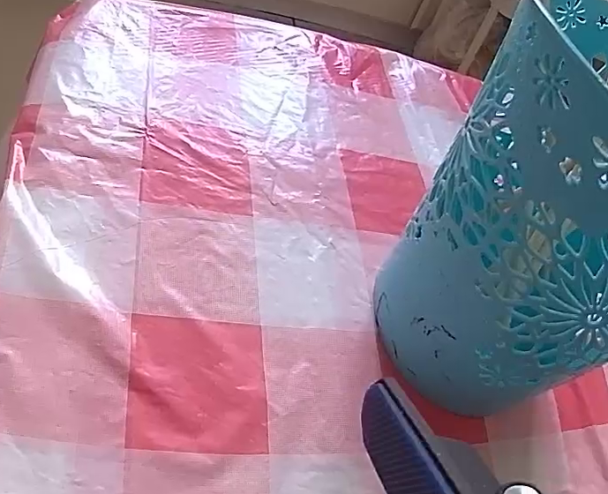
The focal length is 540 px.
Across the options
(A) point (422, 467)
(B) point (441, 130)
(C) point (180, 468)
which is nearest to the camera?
(A) point (422, 467)

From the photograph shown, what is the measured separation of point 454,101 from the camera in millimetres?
383

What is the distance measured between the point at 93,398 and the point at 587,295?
0.173 m

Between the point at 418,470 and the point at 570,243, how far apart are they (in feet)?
0.301

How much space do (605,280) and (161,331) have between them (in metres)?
0.163

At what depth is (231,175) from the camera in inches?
10.53

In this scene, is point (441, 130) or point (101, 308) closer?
point (101, 308)

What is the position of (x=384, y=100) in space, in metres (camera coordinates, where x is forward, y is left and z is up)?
(0.353, -0.056, 0.096)

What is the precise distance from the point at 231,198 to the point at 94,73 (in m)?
0.107

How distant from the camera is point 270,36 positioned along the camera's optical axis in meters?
0.348

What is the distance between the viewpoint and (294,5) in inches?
43.94

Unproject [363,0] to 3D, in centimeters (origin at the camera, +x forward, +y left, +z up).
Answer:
(111.5, -15.4, 53.6)

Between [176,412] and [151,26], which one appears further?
[151,26]

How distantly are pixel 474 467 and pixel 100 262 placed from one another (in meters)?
0.173

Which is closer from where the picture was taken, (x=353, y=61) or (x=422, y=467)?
(x=422, y=467)

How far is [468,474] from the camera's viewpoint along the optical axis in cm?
8.7

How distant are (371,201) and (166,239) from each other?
0.117 m

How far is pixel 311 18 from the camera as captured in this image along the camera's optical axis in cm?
114.5

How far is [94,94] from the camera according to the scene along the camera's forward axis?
10.38 inches

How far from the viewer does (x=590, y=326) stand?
162 millimetres

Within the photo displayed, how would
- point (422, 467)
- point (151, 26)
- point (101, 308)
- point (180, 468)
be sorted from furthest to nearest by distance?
point (151, 26), point (101, 308), point (180, 468), point (422, 467)

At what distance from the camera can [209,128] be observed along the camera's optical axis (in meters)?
0.280

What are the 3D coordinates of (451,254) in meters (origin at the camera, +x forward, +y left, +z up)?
(0.195, -0.055, -0.003)
